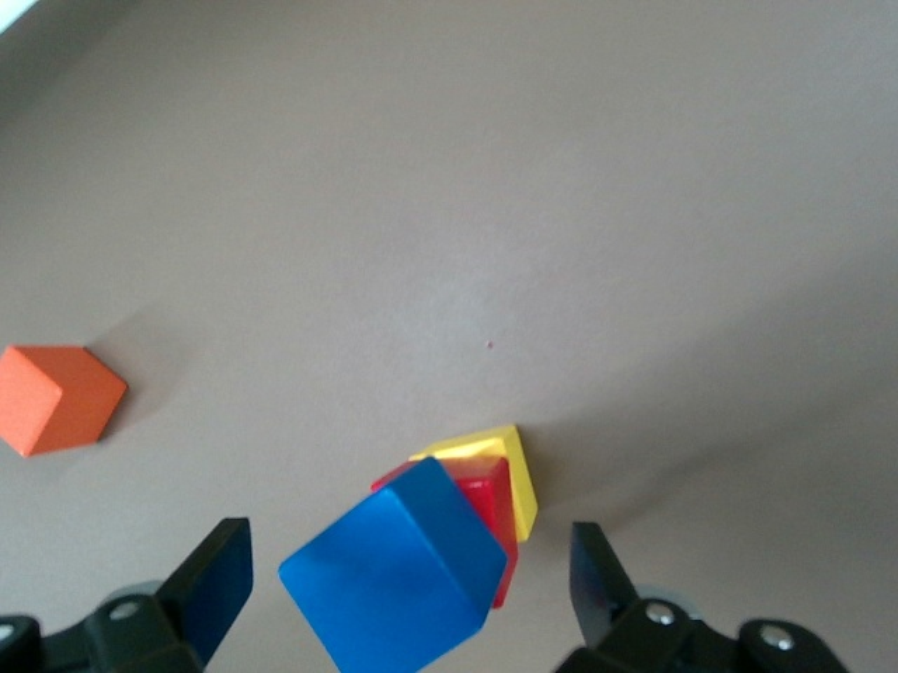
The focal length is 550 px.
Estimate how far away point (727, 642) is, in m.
0.104
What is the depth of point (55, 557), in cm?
37.6
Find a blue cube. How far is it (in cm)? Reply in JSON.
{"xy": [396, 575], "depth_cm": 15.5}
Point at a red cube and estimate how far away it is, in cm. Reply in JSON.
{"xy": [491, 506], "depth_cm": 19.7}
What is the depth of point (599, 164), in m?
0.296
